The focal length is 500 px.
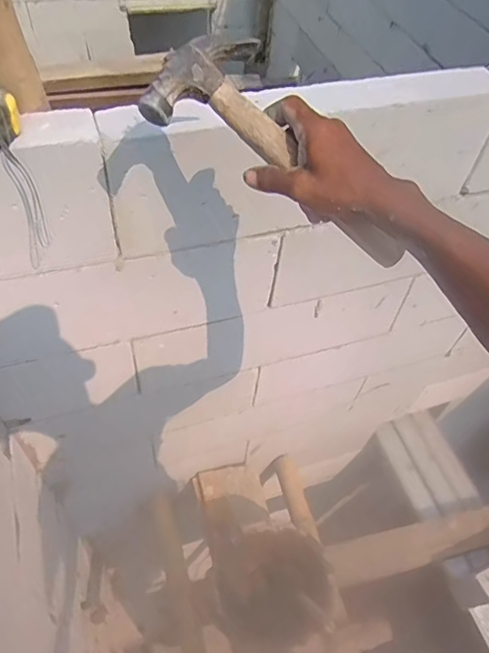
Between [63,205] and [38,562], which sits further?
[38,562]

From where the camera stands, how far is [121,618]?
4.647ft

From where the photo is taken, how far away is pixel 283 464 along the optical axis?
163.8 centimetres

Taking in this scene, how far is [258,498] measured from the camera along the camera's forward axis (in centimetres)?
145.5

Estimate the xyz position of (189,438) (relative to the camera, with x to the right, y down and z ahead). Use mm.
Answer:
(-162, 328, 1474)

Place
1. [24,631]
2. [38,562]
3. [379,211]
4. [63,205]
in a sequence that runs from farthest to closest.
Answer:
[38,562]
[24,631]
[63,205]
[379,211]

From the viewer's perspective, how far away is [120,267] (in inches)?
29.82

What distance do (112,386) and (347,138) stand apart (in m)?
0.713

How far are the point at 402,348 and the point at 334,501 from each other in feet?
3.273

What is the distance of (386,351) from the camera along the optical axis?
1.780 meters

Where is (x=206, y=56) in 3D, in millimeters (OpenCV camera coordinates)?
(-35, -249, 462)

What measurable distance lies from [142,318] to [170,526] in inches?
35.49

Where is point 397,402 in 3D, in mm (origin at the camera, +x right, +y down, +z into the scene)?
(523, 259, 1711)

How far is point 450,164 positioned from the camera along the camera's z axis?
2.758 feet

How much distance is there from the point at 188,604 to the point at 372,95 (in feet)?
4.715

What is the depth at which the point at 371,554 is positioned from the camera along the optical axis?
1628mm

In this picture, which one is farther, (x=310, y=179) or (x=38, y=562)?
(x=38, y=562)

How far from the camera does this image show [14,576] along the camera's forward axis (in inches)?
31.77

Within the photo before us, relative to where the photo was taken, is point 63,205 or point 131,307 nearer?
point 63,205

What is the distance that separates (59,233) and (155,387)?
478mm

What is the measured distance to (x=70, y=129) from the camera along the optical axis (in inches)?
23.59

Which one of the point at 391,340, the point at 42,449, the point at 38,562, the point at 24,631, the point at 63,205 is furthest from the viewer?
the point at 391,340

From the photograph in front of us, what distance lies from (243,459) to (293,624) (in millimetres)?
462
